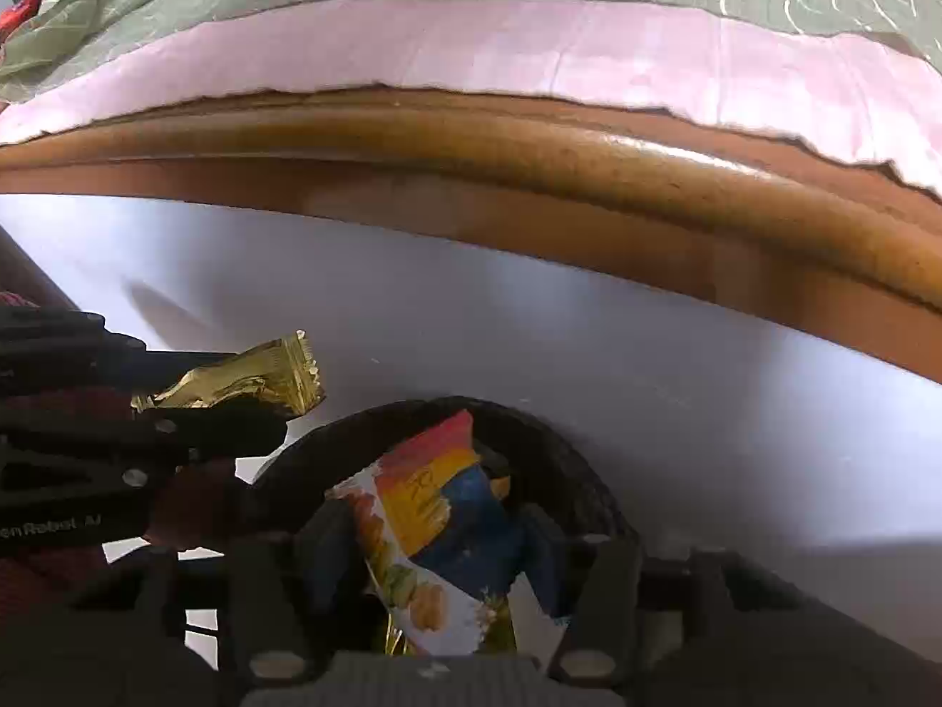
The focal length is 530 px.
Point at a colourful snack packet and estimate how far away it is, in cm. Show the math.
Location: (441, 546)
Edge pixels: (377, 587), (509, 518)
Apparent span = sqrt((509 - 377)**2 + (587 - 518)**2) = 149 px
True span ~ 3.6 cm
Depth = focal length * true span / apparent span = 530 * 3.6 / 149 = 12.8 cm
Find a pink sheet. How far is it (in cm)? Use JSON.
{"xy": [810, 88], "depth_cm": 9.8}
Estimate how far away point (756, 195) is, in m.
0.10
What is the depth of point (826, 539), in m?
0.28
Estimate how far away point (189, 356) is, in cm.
18.6
